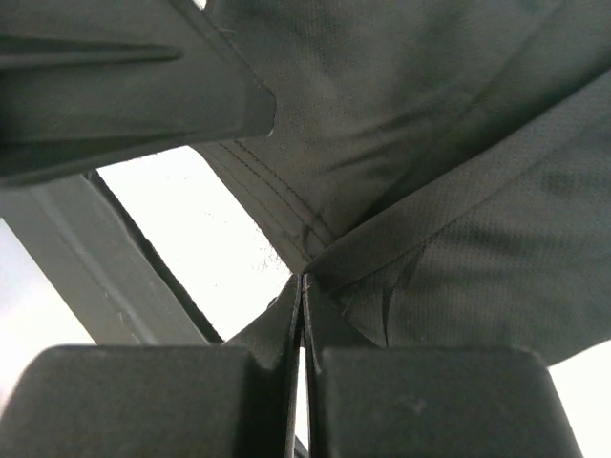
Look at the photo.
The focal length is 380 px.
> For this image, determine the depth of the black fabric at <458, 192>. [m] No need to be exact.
The black fabric at <458, 192> is at a depth of 0.14 m.
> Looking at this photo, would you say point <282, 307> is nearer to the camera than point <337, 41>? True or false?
true
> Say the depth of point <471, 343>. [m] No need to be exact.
Seen from the camera, point <471, 343> lies at a depth of 0.16 m.
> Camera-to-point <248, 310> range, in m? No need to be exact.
Along the camera's viewing axis, point <248, 310> is 0.22 m out.
